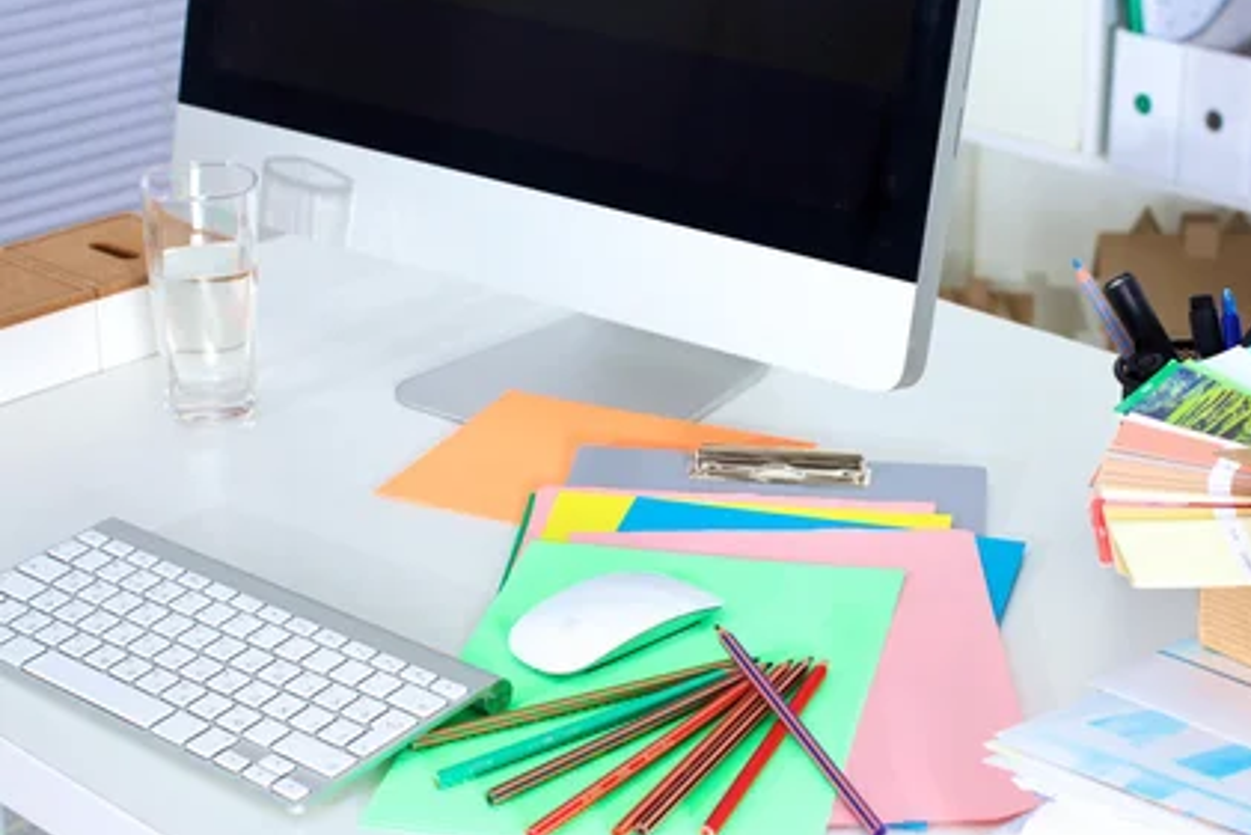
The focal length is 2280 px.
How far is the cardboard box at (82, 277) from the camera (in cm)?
149.7
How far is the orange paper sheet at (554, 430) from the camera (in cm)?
139.2
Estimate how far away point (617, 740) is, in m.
1.04
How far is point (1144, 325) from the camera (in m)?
1.24
